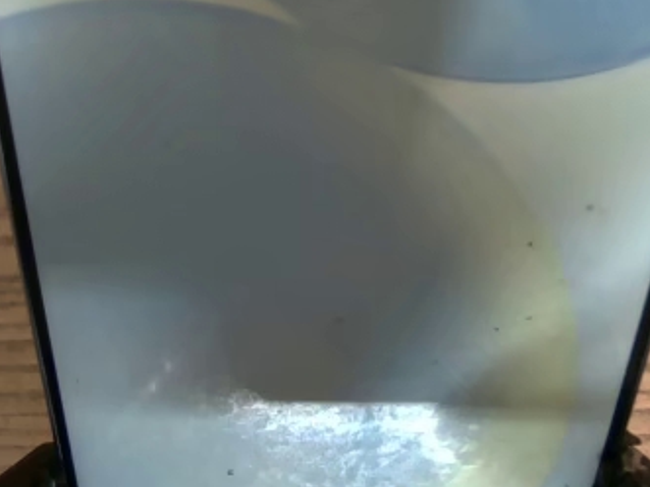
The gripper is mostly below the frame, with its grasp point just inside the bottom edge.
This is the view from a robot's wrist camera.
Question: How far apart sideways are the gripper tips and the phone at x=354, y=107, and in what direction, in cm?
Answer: Right by 0.5 centimetres

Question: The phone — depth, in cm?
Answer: 6.4 centimetres

